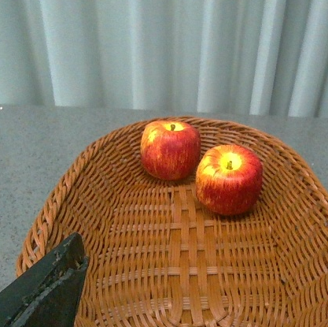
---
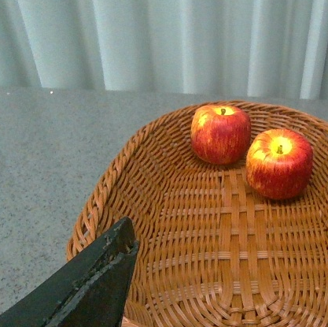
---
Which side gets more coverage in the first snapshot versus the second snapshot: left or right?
Right.
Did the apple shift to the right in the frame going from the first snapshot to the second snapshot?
Yes.
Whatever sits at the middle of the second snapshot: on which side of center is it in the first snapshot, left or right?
Left.
